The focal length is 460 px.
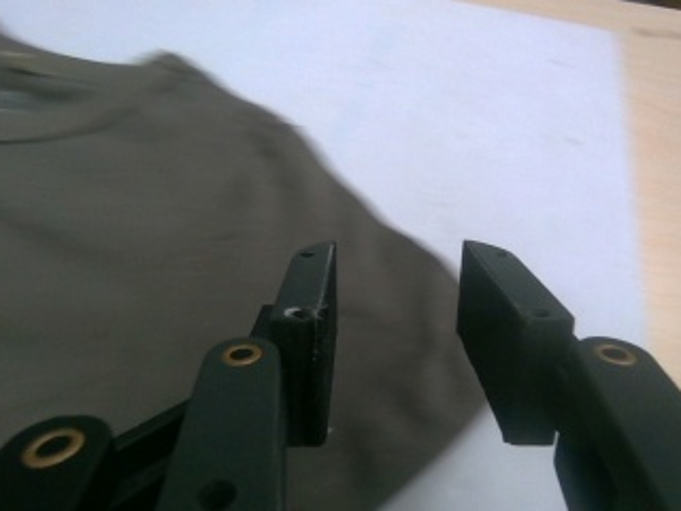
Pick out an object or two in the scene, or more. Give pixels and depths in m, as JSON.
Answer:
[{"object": "T-shirt", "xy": [122, 265], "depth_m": 0.164}]

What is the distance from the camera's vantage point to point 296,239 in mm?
171

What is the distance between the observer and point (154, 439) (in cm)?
6.5

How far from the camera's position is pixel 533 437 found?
7.7cm

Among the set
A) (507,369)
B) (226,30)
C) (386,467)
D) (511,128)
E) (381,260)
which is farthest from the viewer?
(226,30)

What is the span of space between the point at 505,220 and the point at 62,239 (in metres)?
0.165

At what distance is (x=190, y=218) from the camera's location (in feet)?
0.579

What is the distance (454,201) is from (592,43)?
0.518ft

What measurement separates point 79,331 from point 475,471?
127mm

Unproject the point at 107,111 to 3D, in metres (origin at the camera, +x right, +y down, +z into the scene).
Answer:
(-0.106, -0.066, 0.214)

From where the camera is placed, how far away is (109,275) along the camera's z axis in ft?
0.528

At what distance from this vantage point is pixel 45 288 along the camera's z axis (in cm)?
15.8

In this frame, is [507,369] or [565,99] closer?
[507,369]

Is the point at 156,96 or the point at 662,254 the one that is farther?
the point at 156,96

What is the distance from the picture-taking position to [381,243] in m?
0.170

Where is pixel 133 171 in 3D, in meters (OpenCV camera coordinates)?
(-0.084, -0.034, 0.191)

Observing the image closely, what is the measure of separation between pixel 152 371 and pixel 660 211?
0.217 m

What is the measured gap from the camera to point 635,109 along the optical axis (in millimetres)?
248
